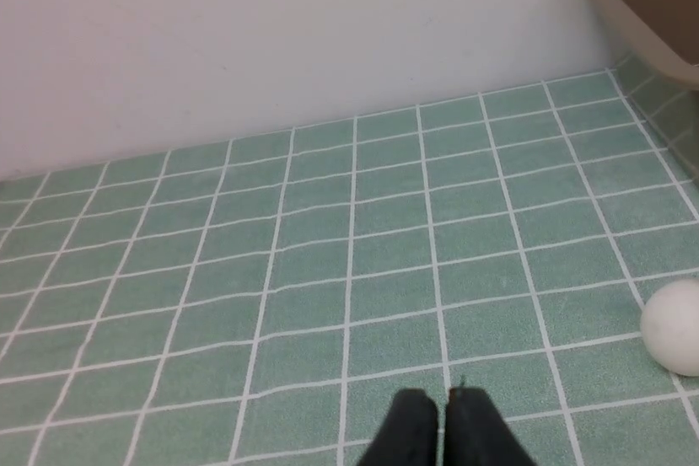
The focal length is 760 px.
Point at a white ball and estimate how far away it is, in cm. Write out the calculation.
Position in the image: (691, 318)
Opposite edges: (692, 279), (692, 375)
Size in pixels = 375 - 279 = 96 px
Real size ≈ 3.9 cm
Depth = focal length * real size / size in pixels = 760 * 3.9 / 96 = 30.9 cm
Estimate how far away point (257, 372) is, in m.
0.360
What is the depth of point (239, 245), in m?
0.449
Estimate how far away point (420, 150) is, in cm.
50.6
